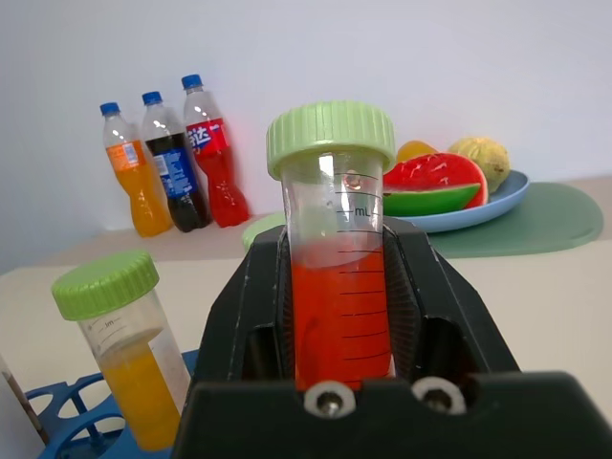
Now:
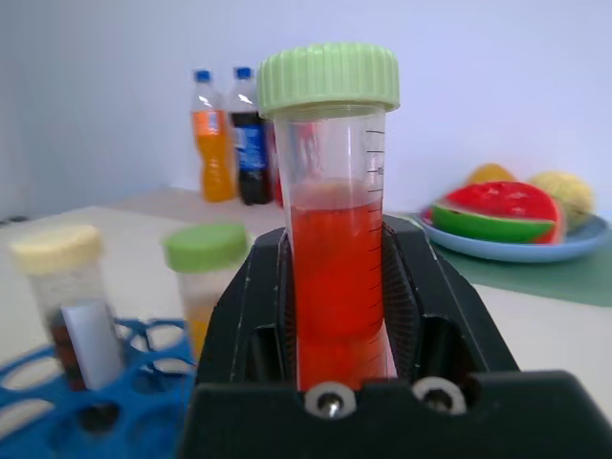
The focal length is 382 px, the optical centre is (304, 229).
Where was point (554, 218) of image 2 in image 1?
[479, 180]
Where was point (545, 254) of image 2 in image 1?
[477, 216]
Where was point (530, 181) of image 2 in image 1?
[450, 150]
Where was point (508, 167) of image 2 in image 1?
[427, 142]
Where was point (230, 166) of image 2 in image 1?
[160, 196]
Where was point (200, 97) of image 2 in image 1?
[113, 131]
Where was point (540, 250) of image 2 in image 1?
[472, 212]
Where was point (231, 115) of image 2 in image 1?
[148, 143]
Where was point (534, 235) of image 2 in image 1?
[464, 200]
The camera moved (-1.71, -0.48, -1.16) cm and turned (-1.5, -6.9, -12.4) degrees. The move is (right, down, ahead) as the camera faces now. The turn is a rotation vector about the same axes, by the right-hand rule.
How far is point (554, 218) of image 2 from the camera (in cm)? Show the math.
Same point in image 1: (479, 180)
Lens distortion: small
With the camera's turn undone = (479, 180) rotated by (1.5, 6.9, 12.4) degrees = (547, 213)
Parallax in x = 547 - 554 = -7 px, too small to triangulate
Depth ~ 38.1 cm
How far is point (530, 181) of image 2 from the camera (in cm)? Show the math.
Same point in image 1: (450, 150)
Lens distortion: small
With the camera's turn undone = (450, 150) rotated by (1.5, 6.9, 12.4) degrees = (522, 175)
Parallax in x = 522 - 530 = -8 px, too small to triangulate
Depth ~ 45.7 cm
